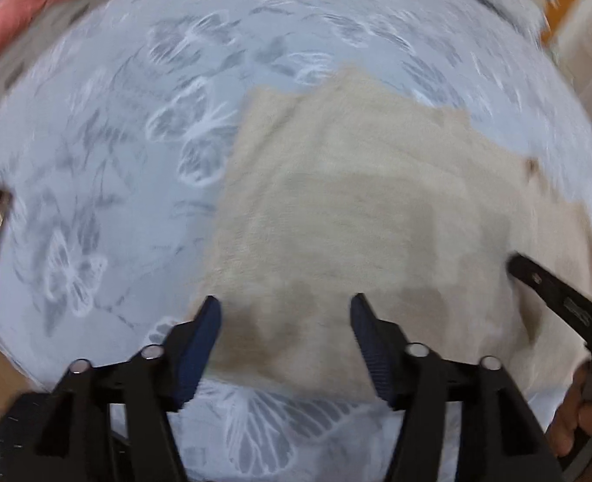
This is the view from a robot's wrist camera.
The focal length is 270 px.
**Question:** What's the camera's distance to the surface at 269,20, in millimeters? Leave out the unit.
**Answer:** 277

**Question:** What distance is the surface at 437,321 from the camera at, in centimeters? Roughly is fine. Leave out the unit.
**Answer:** 19

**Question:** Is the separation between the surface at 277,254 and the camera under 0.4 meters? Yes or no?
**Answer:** Yes.

